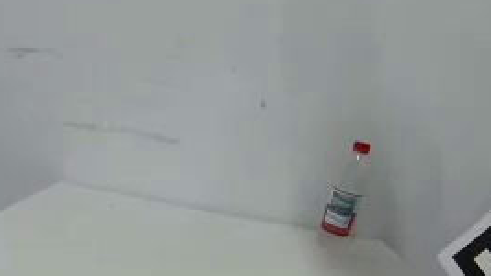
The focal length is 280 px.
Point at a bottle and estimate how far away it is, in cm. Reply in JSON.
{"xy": [344, 201], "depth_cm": 54.6}
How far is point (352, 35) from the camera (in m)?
0.583
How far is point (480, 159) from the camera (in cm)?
68.6
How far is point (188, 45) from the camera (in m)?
0.557
